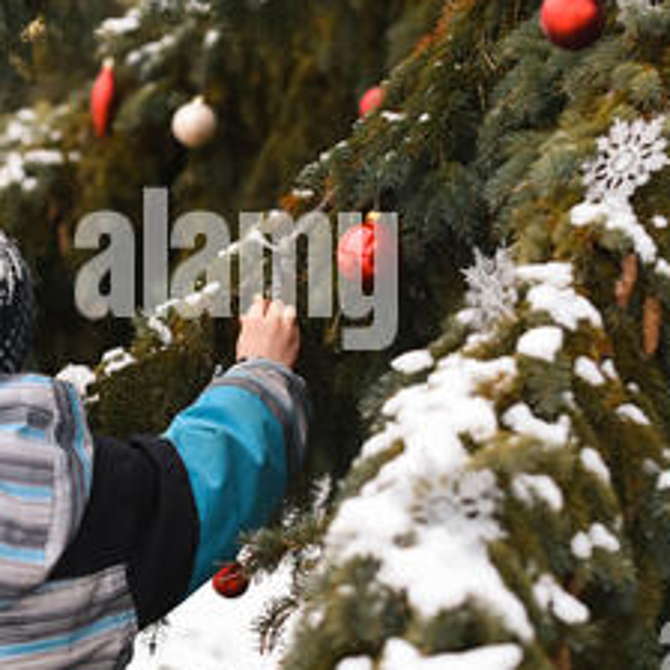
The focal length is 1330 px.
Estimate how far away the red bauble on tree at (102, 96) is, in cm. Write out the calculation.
Endpoints: (104, 60), (103, 135)
True size ≈ 21.3 cm
Size in pixels = √((104 − 103)² + (135 − 60)²) = 75 px
Depth = focal length × true size / size in pixels = 1330 × 21.3 / 75 = 377.7 cm
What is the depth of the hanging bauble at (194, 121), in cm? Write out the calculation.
Endpoints: (174, 138), (213, 108)
True size ≈ 13.4 cm
Size in pixels = √((213 − 174)² + (138 − 108)²) = 49 px
Depth = focal length × true size / size in pixels = 1330 × 13.4 / 49 = 363.7 cm
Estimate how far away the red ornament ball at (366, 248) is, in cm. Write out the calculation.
Endpoints: (370, 213), (370, 285)
True size ≈ 11.0 cm
Size in pixels = 285 − 213 = 72 px
Depth = focal length × true size / size in pixels = 1330 × 11.0 / 72 = 203.2 cm
